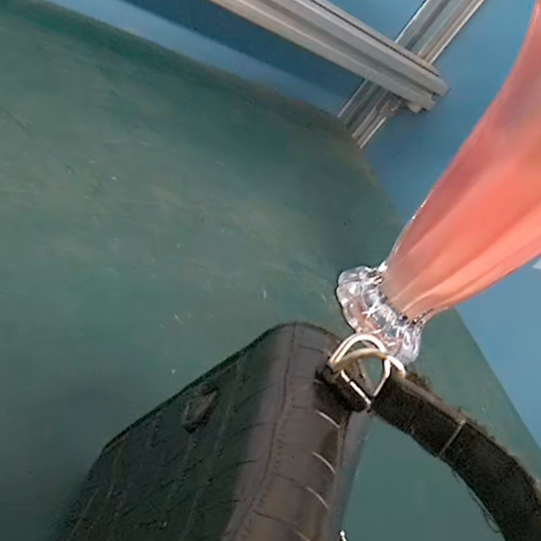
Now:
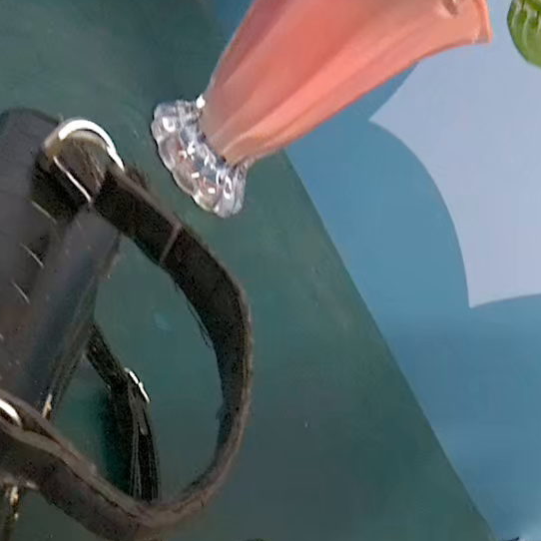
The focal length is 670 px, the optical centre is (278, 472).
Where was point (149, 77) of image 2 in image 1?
[334, 249]
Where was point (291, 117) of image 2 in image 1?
[474, 276]
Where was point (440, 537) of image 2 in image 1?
out of view
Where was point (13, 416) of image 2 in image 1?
out of view
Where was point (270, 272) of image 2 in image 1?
hidden
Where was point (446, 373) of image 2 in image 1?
out of view
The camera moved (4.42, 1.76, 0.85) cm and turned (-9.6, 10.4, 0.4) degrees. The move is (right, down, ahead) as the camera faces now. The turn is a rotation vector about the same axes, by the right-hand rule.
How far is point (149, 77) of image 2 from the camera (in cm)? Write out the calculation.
Match in image 1: (334, 249)
Lens distortion: small, but non-square pixels can throw off triangulation
Depth ~ 50.3 cm
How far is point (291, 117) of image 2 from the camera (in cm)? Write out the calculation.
Match in image 1: (474, 276)
Lens distortion: small, but non-square pixels can throw off triangulation
Depth ~ 47.4 cm
